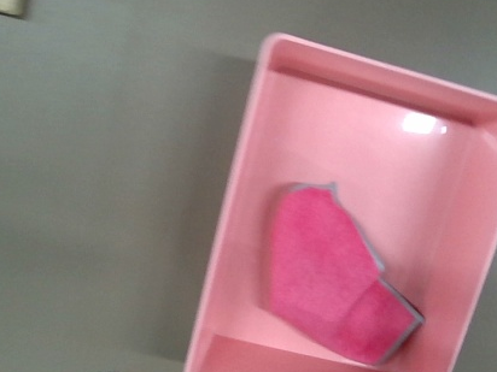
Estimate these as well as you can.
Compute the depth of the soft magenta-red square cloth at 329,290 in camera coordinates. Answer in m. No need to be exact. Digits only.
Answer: 0.51
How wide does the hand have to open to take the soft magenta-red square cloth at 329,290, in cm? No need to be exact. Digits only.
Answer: 12
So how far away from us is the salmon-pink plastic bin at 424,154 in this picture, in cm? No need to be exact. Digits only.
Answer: 50
